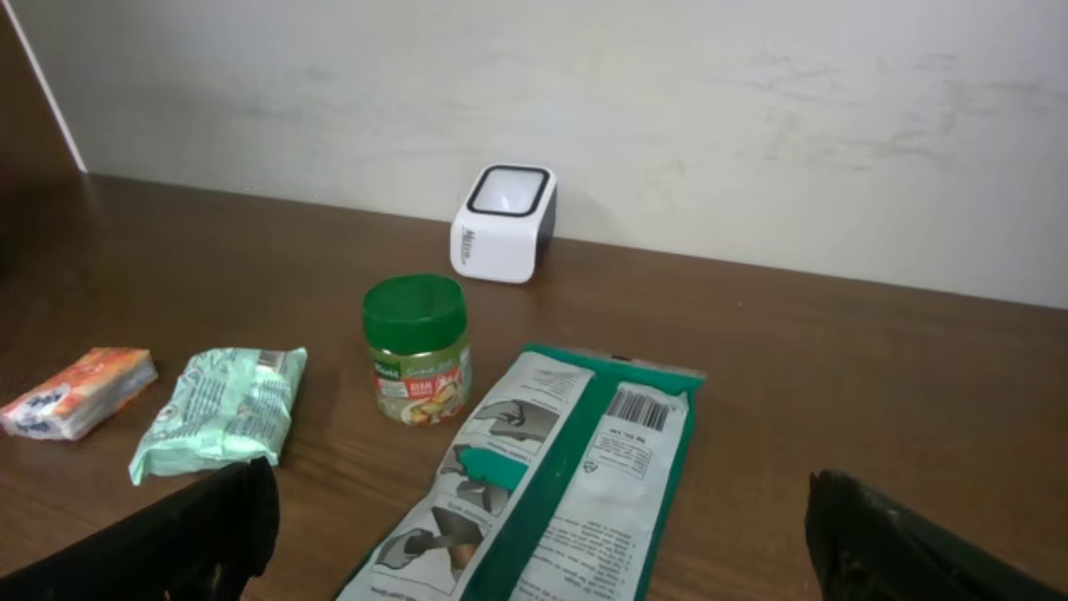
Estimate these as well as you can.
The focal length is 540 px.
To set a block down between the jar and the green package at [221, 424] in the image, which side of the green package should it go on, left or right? Right.
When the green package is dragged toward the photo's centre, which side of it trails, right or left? Left.
